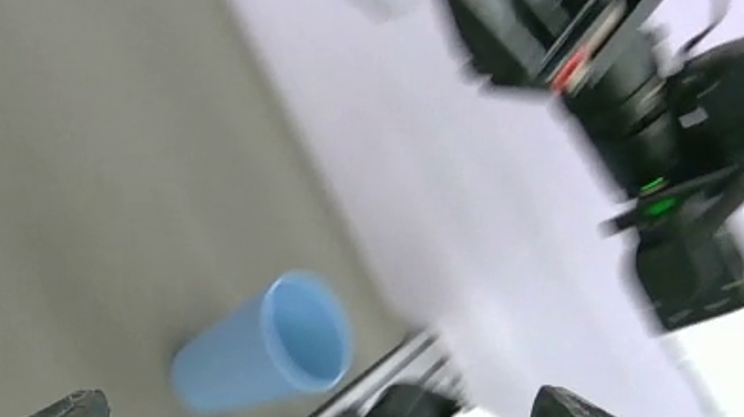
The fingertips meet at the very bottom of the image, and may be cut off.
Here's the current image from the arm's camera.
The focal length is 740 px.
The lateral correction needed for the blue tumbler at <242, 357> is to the left.
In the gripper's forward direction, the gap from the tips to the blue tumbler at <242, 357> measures 234 millimetres.
